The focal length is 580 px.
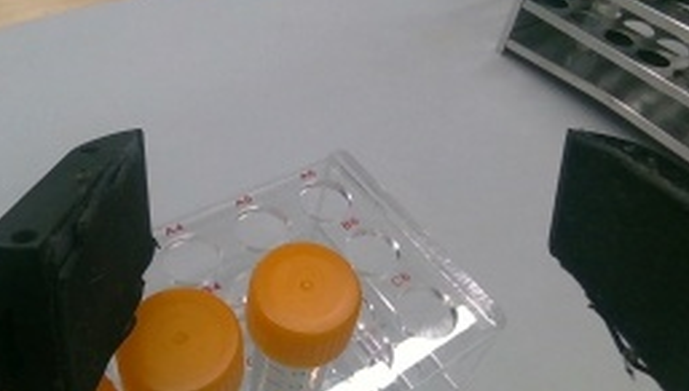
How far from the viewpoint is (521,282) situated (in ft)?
0.892

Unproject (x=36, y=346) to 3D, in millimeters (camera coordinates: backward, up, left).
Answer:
(-64, -17, 35)

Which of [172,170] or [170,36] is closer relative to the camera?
[172,170]

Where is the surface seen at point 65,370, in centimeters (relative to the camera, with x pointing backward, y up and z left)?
(-6.5, -2.0, 3.2)

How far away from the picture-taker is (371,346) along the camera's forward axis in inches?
6.29

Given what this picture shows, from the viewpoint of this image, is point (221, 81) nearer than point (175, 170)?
No

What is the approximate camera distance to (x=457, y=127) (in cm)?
34.0

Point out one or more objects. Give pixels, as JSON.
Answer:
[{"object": "clear well plate", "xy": [395, 269]}]

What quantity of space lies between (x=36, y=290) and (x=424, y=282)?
0.128 metres

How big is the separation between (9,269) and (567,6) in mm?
378

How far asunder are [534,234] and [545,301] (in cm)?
3.8

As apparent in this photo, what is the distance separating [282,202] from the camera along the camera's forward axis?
18.7 centimetres

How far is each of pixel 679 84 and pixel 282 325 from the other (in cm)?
30.7

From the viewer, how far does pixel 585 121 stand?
0.363 m

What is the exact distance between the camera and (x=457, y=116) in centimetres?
34.7

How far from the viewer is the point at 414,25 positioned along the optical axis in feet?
1.349

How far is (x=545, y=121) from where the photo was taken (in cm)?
35.6

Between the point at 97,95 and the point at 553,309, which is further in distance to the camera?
the point at 97,95
